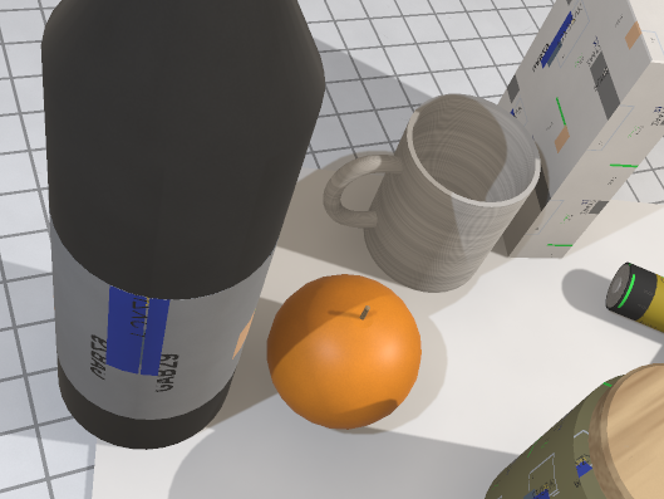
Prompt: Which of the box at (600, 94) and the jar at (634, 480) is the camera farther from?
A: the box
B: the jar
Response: A

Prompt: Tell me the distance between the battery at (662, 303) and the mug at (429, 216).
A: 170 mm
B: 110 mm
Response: A

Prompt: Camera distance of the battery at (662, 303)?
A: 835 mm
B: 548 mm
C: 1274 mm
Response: B

